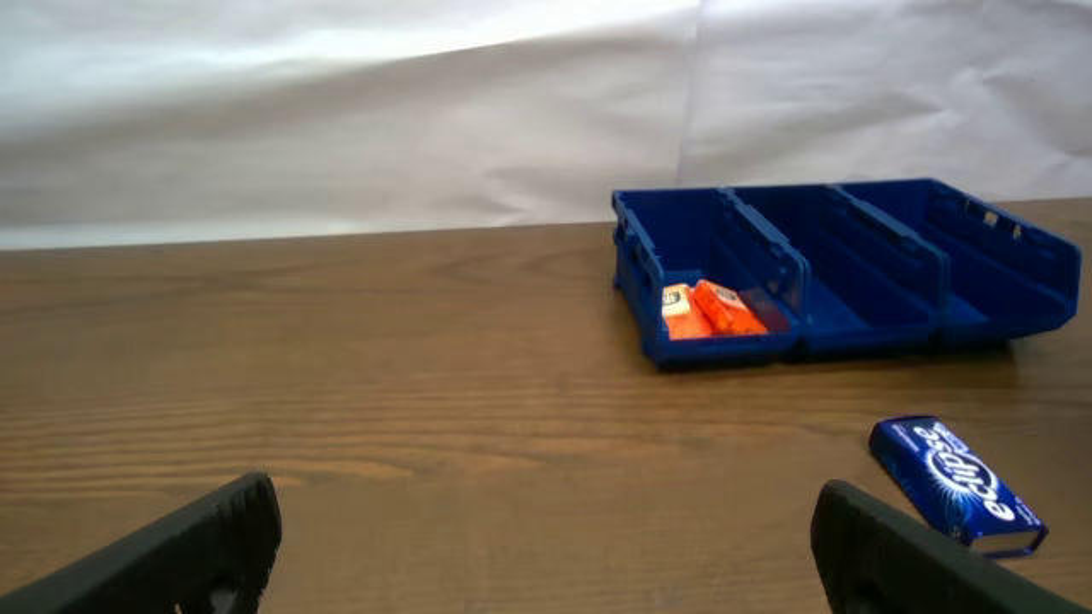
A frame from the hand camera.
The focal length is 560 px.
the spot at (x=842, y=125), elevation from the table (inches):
4.2
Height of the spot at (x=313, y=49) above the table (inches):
7.4
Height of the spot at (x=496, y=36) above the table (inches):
7.7
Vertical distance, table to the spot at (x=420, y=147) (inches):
3.8
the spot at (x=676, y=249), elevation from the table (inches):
1.3
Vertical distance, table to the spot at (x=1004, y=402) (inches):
0.0
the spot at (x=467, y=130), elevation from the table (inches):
4.4
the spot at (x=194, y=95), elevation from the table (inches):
5.9
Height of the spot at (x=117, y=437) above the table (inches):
0.0
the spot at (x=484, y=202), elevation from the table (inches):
1.4
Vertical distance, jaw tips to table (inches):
6.6
